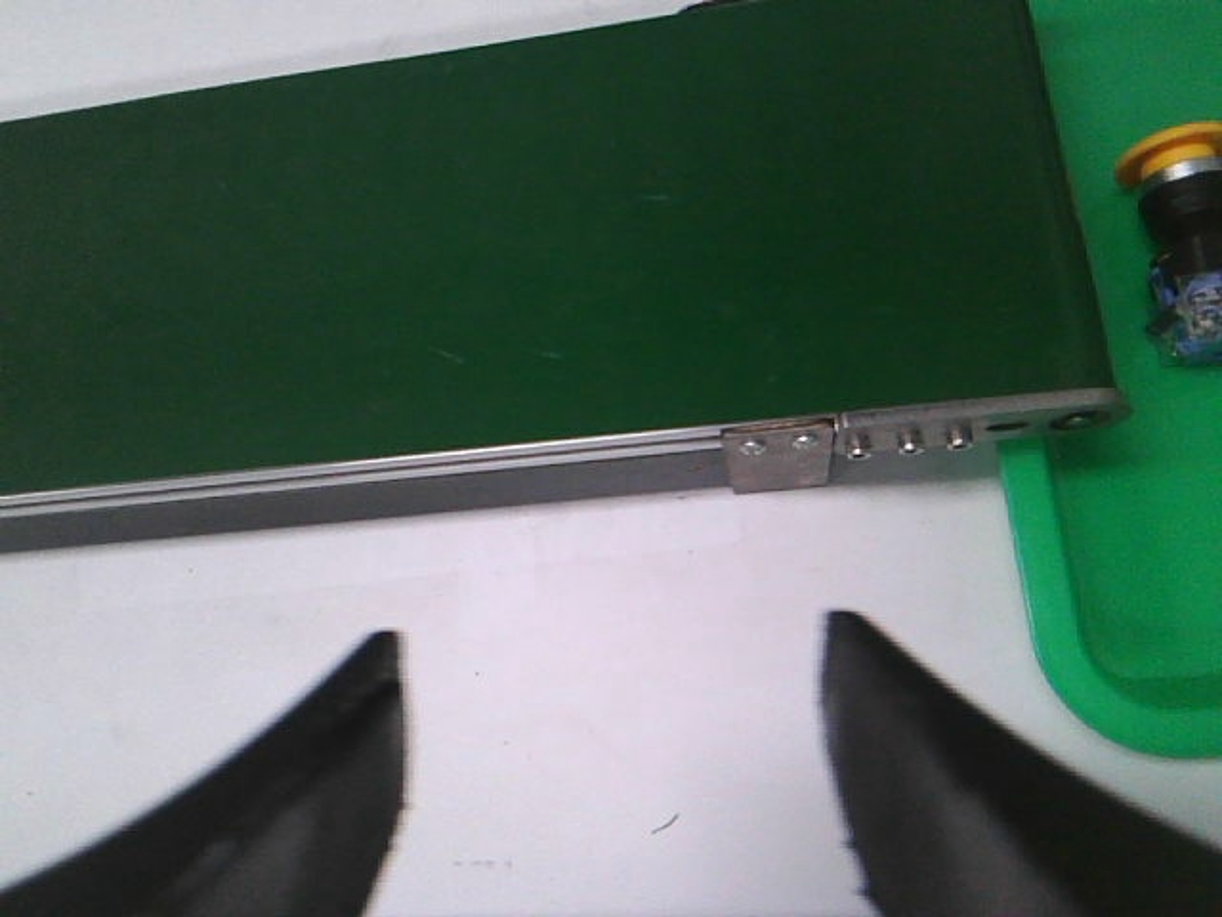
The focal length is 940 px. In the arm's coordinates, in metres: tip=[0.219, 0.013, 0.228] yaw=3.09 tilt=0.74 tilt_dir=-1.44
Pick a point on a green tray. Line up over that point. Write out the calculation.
Green tray: pixel (1114, 507)
Where the gripper would land: (717, 748)
Gap right in the image ≈ 0.131 m
Gap up in the image ≈ 0.076 m
Image right, in the arm's axes = (cos(yaw), sin(yaw)) = (cos(3.09), sin(3.09)) = (-0.999, 0.052)
Image up, in the arm's axes = (-sin(yaw), cos(yaw)) = (-0.052, -0.999)
Move = gap right · image right + gap up · image up = 0.131 · (-0.999, 0.052) + 0.076 · (-0.052, -0.999) = (-0.135, -0.069) m
Target = tip + move = (0.219, 0.013) + (-0.135, -0.069) = (0.084, -0.056) m
Length of the move = √((-0.135)² + (-0.069)²) = 0.152 m
Lined up before the move (within 0.02 m)? 0.152 ≥ 0.02, so no
